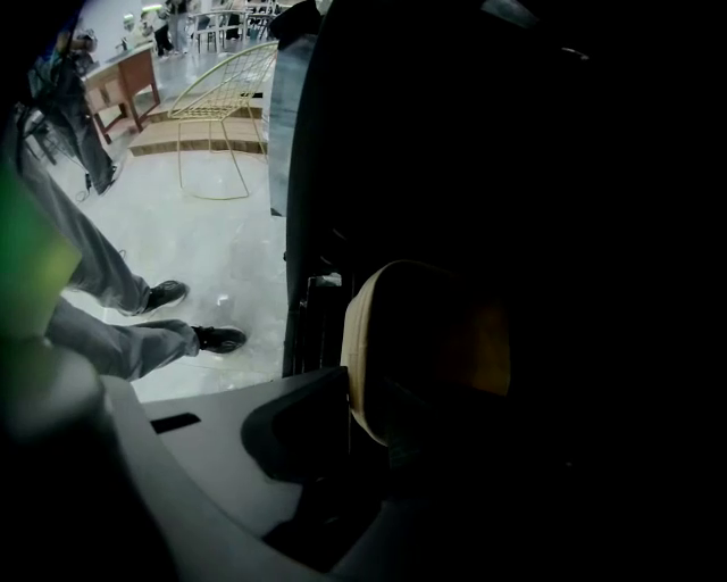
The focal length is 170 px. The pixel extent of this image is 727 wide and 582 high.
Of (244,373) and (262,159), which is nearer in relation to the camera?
(244,373)

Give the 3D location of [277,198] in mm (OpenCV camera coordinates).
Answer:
(-413, -440, 716)

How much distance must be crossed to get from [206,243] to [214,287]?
0.235 m

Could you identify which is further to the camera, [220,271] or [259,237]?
[259,237]

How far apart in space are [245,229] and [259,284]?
31.4 cm

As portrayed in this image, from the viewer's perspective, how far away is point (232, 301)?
67.6 centimetres

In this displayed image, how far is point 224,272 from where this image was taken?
68.2 cm

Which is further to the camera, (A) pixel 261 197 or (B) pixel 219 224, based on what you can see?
(A) pixel 261 197

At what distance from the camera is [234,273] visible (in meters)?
0.701

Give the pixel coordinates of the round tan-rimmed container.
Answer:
(427, 352)

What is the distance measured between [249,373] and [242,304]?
0.318 m

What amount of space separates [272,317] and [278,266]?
251 millimetres

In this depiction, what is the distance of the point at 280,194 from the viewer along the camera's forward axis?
2.282 ft

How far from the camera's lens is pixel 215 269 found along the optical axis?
2.181ft

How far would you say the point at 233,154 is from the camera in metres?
0.799

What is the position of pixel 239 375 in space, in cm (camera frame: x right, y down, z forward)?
(-56.3, 38.4, 62.8)

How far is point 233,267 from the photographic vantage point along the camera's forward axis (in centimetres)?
70.3

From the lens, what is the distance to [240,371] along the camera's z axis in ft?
2.083
